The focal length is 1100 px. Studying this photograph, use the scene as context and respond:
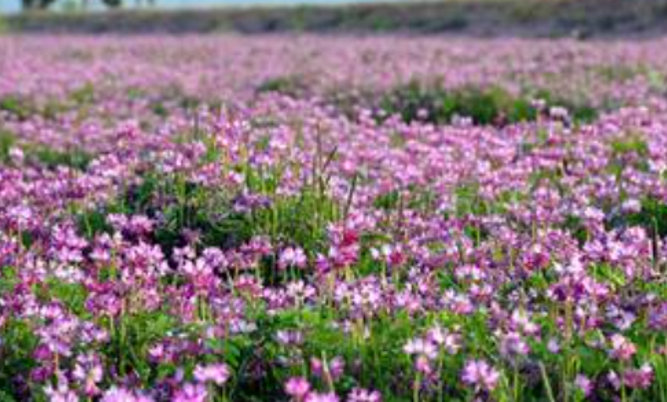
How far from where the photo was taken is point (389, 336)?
4243mm

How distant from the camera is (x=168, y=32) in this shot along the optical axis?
49.0 meters

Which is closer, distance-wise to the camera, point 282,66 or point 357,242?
point 357,242

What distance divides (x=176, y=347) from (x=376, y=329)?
2.58ft

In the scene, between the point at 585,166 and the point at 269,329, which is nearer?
the point at 269,329

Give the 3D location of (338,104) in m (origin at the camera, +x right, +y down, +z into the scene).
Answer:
(0.06, -1.21, 13.87)

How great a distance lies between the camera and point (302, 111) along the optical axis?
11.8 metres

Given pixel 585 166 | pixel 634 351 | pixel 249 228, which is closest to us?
pixel 634 351

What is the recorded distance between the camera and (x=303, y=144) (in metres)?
8.82

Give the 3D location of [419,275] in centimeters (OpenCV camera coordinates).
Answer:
(40, 35, 515)

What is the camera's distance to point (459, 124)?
11.3 meters

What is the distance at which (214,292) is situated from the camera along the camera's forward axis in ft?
16.2

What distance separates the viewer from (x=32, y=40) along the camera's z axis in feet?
120

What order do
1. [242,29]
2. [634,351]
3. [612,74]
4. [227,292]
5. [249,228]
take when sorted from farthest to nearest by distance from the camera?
[242,29] → [612,74] → [249,228] → [227,292] → [634,351]

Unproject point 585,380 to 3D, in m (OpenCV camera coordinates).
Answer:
(0.86, 0.61, 3.73)

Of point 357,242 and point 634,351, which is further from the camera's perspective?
point 357,242

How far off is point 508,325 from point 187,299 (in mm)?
1401

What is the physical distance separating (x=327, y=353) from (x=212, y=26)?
155ft

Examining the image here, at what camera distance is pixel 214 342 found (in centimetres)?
411

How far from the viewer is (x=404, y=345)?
13.6 feet

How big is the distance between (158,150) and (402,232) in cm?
250

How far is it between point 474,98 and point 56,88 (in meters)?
6.11

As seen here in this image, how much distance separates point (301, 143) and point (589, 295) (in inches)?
169
